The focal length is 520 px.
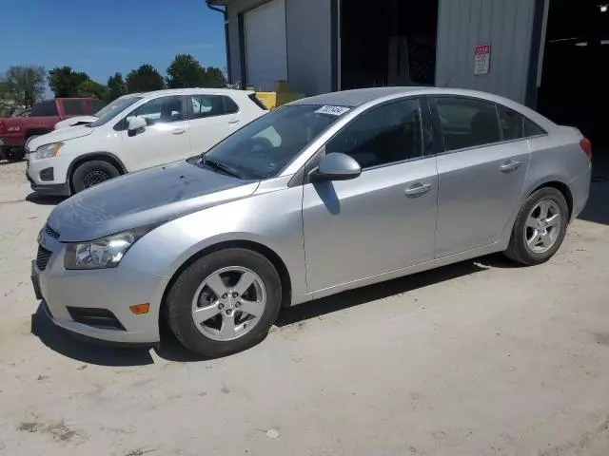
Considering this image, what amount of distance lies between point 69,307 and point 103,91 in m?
59.5

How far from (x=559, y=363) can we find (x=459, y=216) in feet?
4.24

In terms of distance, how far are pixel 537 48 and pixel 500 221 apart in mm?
4557

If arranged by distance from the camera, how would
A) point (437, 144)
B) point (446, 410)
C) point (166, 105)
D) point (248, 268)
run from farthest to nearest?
point (166, 105) → point (437, 144) → point (248, 268) → point (446, 410)

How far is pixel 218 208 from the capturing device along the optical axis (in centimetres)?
313

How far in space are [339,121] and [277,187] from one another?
2.38 ft

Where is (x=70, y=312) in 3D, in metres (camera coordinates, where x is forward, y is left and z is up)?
(3.11, 1.41, -0.51)

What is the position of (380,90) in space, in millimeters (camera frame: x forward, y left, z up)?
(4094, -598, 1088)

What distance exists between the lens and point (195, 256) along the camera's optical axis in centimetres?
306

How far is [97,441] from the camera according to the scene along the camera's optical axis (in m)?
2.57

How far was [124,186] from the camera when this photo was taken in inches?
149

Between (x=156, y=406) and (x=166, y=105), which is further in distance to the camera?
(x=166, y=105)

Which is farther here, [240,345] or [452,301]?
[452,301]

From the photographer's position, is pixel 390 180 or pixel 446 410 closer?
pixel 446 410

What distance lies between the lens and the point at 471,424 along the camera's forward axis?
2.60 meters

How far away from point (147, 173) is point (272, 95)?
337 inches

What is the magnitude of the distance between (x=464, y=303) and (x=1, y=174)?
38.4ft

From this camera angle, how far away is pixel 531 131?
14.5ft

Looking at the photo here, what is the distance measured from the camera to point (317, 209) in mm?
3377

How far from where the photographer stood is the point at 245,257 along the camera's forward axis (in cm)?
317

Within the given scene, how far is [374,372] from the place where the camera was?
3.08 m

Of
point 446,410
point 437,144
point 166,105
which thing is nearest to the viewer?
point 446,410

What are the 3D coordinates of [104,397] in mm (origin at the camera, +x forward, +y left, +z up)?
(2922, 1131, -959)
